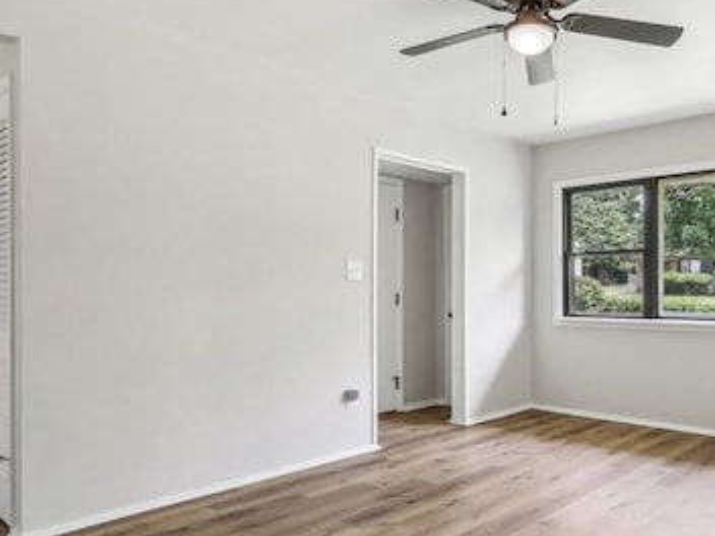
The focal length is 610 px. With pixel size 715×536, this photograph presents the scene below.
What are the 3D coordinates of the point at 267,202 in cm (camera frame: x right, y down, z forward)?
(-52, -38, 380)

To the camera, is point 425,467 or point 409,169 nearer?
point 425,467

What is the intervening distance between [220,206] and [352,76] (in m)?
1.22

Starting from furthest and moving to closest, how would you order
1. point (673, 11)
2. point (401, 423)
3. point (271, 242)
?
point (401, 423) > point (271, 242) > point (673, 11)

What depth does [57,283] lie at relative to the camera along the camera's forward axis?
10.1 ft

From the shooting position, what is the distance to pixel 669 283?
4757mm

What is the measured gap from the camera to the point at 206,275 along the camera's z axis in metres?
3.54

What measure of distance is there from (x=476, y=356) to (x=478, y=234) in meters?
1.04

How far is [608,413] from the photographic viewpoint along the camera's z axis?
500 cm

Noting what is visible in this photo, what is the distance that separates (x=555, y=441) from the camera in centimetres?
435

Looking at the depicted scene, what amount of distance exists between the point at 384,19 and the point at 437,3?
0.33 metres

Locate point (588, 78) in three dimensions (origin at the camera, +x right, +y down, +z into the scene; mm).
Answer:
(1481, -1209, 3838)

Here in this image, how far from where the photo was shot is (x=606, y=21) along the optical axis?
2498 millimetres

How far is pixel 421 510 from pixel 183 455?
1.32m

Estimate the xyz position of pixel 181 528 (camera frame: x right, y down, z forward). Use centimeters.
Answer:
(-82, 125, 299)

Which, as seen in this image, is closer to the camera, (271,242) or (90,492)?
(90,492)

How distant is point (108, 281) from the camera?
126 inches

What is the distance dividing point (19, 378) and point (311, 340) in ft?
5.23

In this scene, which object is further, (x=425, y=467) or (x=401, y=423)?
(x=401, y=423)

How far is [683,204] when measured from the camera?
469 cm

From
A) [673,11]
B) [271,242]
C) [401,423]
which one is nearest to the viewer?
[673,11]

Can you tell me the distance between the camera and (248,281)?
12.2 ft

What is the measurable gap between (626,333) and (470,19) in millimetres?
3077
